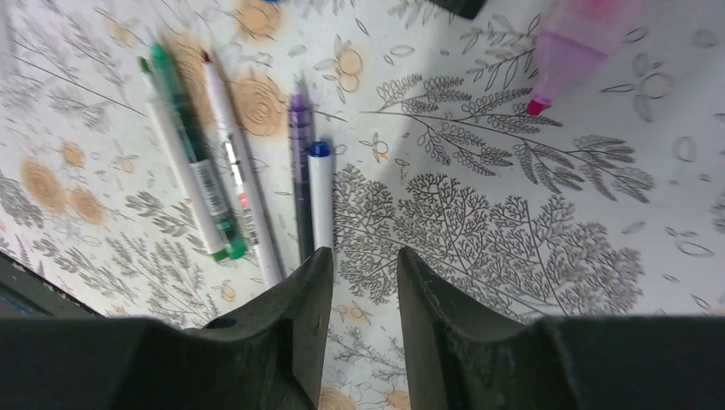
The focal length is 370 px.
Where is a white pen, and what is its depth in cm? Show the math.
Location: (157, 107)
Edge pixels: (142, 73), (221, 260)
Apparent span = sqrt((221 - 142)^2 + (260 - 73)^2) = 203 px
Physical span: about 10.5 cm
Depth = focal length * physical span / apparent span = 370 * 10.5 / 203 = 19.1 cm
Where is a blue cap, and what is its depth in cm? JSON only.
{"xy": [321, 149], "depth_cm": 16.7}
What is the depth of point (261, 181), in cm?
19.1
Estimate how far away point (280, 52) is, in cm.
15.8
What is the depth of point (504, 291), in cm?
16.8
